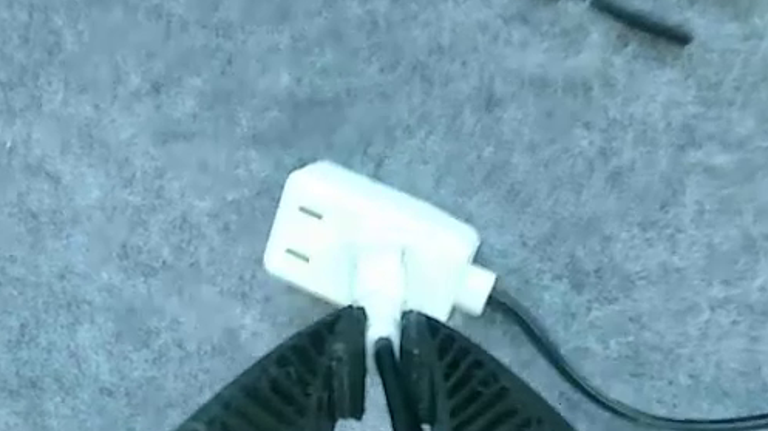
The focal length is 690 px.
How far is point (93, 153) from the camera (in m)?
0.213
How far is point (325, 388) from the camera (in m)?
0.106
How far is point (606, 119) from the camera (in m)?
0.166
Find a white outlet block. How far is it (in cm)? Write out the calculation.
Location: (323, 230)
Edges: (279, 209), (486, 298)
Size in the image = sqrt((486 - 279)^2 + (298 - 209)^2) = 225 px
True size ≈ 5.7 cm
Depth = focal length * true size / size in the image = 690 * 5.7 / 225 = 17.5 cm
